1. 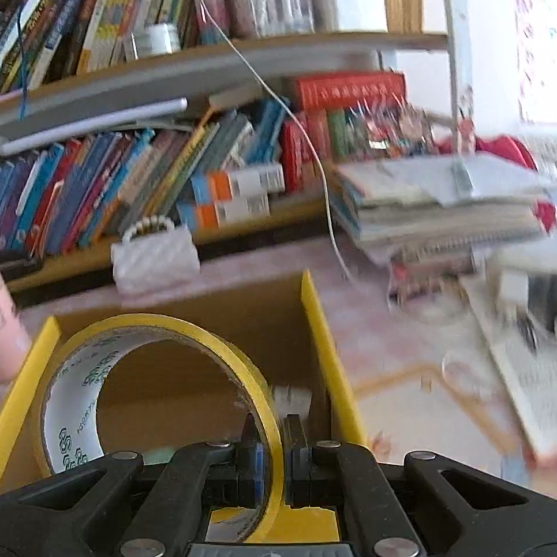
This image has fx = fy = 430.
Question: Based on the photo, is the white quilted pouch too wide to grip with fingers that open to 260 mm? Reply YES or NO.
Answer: NO

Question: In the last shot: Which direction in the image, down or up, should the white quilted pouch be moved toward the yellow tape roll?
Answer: down

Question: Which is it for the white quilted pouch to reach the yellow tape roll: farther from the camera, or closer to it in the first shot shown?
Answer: closer

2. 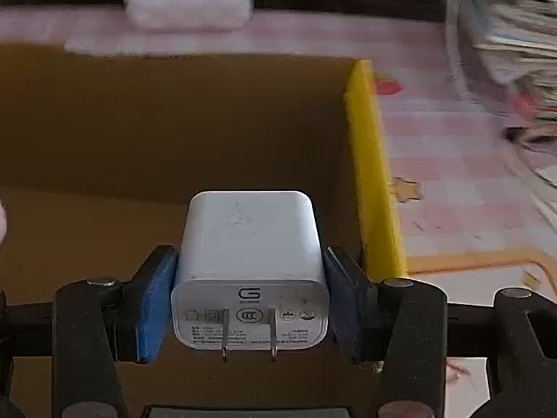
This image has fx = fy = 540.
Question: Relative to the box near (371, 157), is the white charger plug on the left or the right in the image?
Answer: left

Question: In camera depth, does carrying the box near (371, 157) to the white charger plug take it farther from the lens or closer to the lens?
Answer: closer

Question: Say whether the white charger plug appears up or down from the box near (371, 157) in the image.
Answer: down

